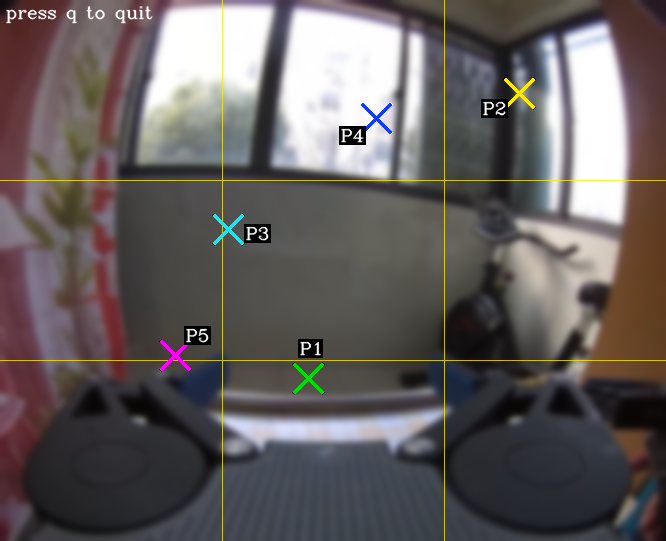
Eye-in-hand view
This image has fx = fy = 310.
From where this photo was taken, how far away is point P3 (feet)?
4.9 feet.
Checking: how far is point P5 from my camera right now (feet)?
5.2 feet.
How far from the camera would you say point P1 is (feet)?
5.3 feet.
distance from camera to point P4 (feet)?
5.2 feet.
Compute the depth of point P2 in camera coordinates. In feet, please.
5.1 feet.
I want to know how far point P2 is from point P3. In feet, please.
6.8 feet.
